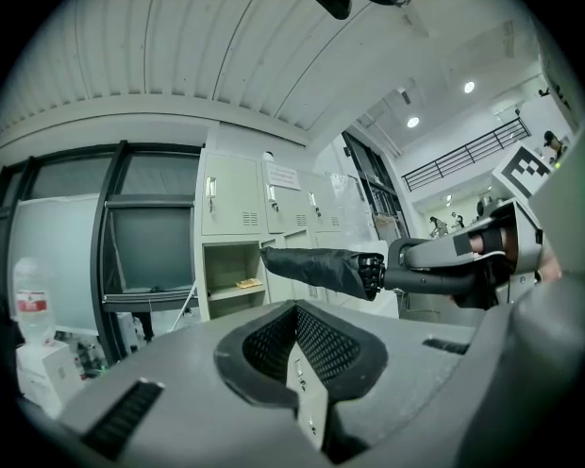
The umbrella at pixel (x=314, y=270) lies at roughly 0.215 metres from the camera.
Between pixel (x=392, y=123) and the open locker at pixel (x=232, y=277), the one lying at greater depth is pixel (x=392, y=123).
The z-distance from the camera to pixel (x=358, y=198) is 1.354 metres.
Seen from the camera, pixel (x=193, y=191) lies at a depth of 1.185 metres.
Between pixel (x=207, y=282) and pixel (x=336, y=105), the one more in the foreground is pixel (x=207, y=282).
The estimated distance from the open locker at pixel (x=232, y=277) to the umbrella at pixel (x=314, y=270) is 0.839 metres.
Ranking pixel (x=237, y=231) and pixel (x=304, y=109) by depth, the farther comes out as pixel (x=304, y=109).
